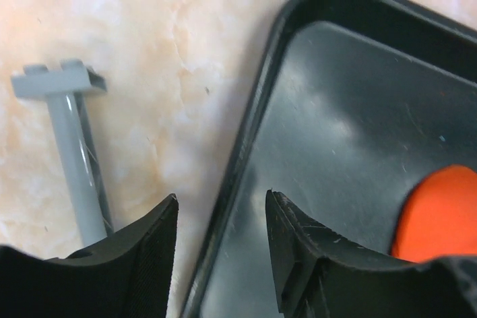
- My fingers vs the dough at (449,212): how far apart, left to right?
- I'd say 15.0 cm right.
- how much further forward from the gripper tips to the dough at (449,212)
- The dough at (449,212) is 1.8 cm ahead.
